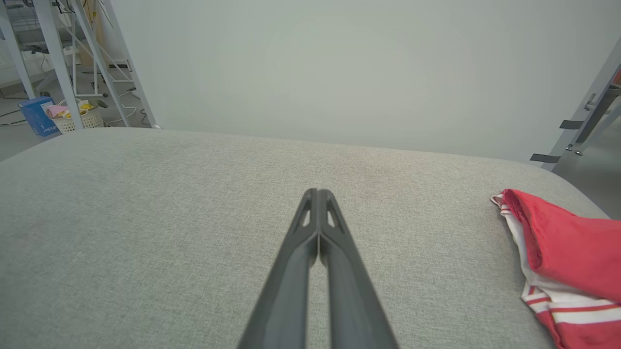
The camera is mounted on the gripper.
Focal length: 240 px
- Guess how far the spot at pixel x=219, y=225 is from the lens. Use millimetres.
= 282
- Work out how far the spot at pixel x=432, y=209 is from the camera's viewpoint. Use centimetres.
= 30.5
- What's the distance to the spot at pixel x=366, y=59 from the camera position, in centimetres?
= 55.6
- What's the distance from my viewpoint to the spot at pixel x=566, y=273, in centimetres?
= 19.8
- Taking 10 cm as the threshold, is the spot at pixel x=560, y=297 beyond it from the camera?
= yes
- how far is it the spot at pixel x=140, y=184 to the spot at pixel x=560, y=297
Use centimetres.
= 50.2
